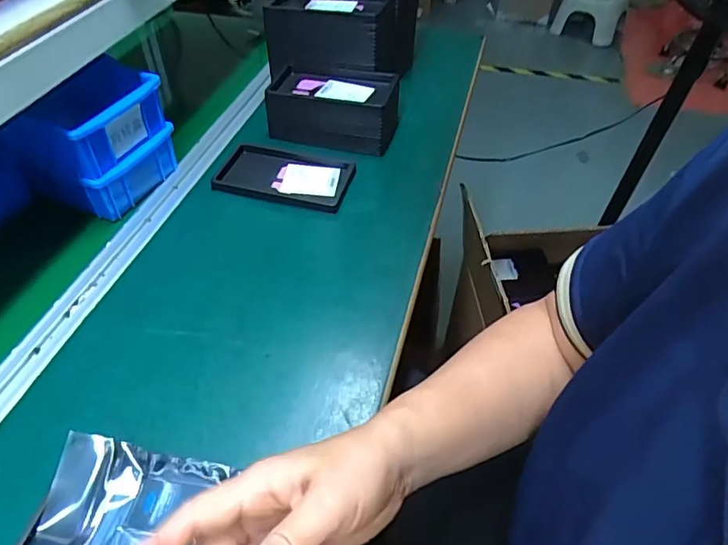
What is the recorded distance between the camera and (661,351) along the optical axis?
24.4cm

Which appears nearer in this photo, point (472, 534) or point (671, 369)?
point (671, 369)

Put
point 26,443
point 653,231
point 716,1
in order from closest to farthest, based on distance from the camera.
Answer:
point 653,231, point 26,443, point 716,1

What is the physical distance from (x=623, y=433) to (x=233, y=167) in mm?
520

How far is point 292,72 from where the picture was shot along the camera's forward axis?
2.305 ft

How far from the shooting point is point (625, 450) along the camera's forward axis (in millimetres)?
247

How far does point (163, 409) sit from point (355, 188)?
0.339 metres

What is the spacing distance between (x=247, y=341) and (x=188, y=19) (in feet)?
2.850

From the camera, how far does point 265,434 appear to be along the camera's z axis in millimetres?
404

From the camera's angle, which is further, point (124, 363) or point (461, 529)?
point (461, 529)

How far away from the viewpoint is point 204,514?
258mm

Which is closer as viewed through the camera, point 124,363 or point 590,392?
point 590,392

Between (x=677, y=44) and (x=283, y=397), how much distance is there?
2.538 meters

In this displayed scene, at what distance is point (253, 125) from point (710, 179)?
58.6 centimetres

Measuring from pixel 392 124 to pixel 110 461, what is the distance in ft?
1.603

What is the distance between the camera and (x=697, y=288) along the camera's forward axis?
0.232 meters

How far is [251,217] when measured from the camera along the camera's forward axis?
59.0 cm

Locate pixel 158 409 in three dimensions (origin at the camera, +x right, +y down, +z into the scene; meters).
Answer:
(-0.171, 0.114, 0.413)

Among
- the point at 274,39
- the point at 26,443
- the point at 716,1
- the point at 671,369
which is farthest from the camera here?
the point at 716,1

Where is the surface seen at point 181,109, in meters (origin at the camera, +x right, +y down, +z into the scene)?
(-0.423, -0.375, 1.146)

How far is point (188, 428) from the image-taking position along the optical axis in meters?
0.403

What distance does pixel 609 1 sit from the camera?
240.1 cm

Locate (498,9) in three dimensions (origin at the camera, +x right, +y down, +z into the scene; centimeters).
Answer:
(64.1, -127.0, 249.5)
